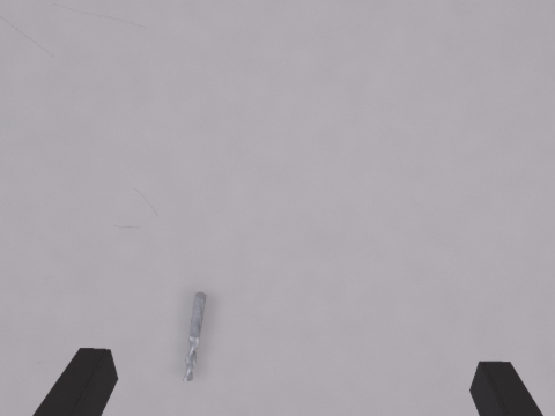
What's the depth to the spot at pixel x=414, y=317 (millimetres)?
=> ~216 millimetres
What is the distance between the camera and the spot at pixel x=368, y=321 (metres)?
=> ~0.223 metres
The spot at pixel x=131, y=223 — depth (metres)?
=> ~0.232 metres
